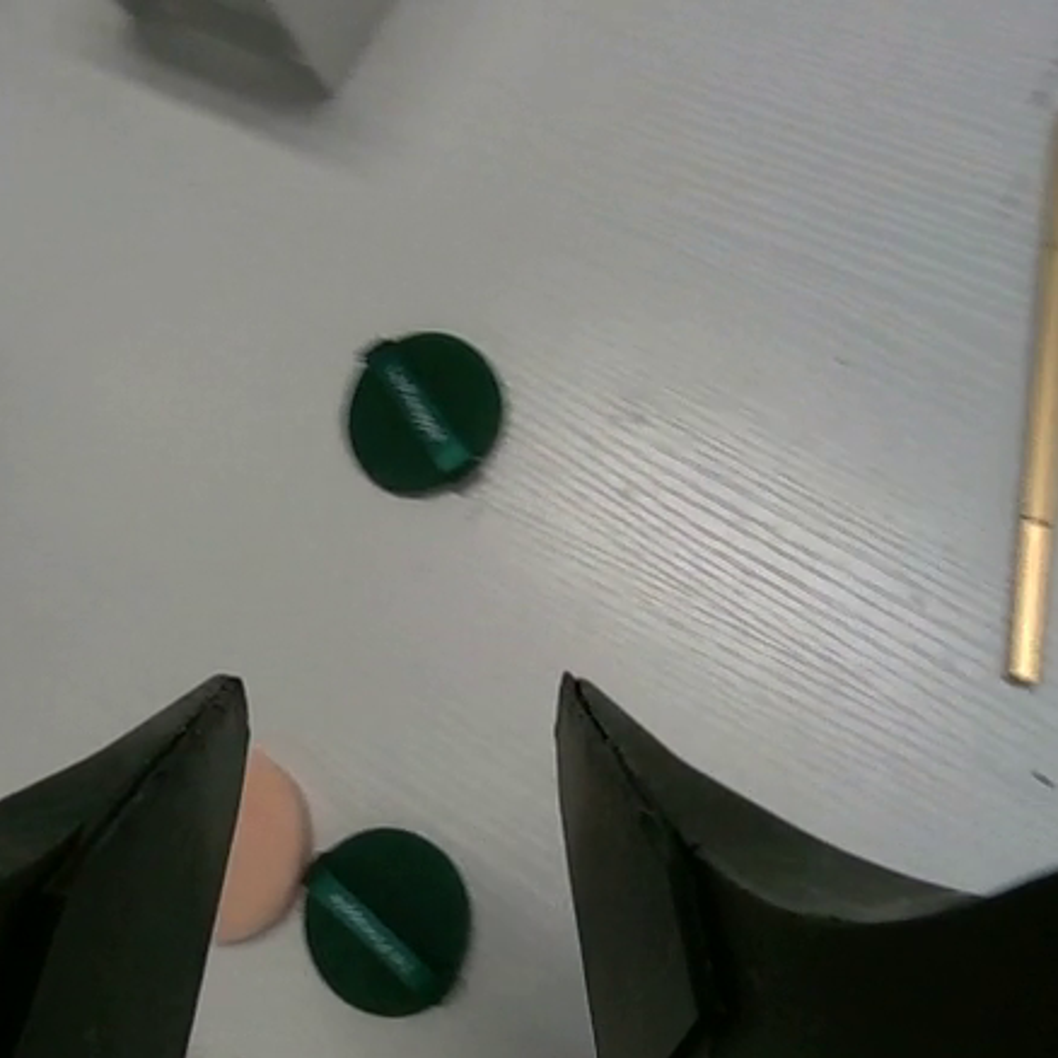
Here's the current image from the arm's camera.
Measured across, the green disc comes to 0.05 m.
